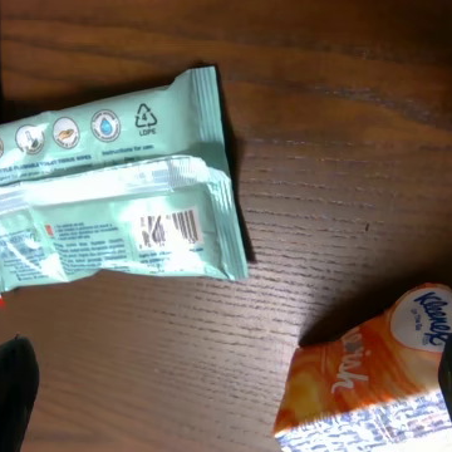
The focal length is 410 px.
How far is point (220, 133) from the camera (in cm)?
16.1
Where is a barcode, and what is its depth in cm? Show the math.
Pixel: (172, 227)
Opposite edges: (139, 232), (200, 225)
Apparent size = sqrt((200 - 139)^2 + (232 - 225)^2) = 61 px
True size: about 2.6 cm
Depth = focal length * true size / apparent size = 410 * 2.6 / 61 = 17.5 cm
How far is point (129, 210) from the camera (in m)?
0.169
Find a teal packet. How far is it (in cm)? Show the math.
Pixel: (138, 217)
Opposite edges: (110, 167), (115, 269)
Apparent size = sqrt((115 - 110)^2 + (269 - 167)^2) = 102 px
True size: about 4.5 cm
Depth = focal length * true size / apparent size = 410 * 4.5 / 102 = 18.1 cm
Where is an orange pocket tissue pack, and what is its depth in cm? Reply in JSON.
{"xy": [362, 406], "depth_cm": 12.3}
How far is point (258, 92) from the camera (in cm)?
15.8
